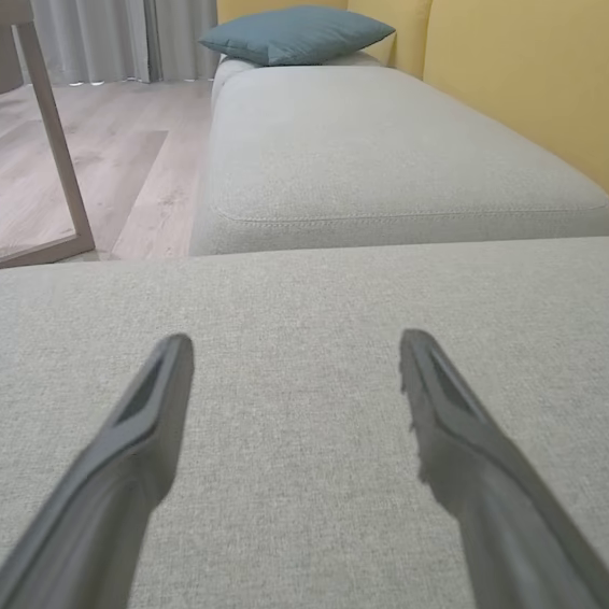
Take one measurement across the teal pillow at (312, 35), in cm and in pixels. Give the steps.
True span ≈ 61.9 cm
Opposite edges: (203, 35), (388, 35)
Span in pixels = 388 - 203 = 185 px
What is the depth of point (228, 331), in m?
0.35
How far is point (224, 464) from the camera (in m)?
0.25
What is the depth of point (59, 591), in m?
0.06
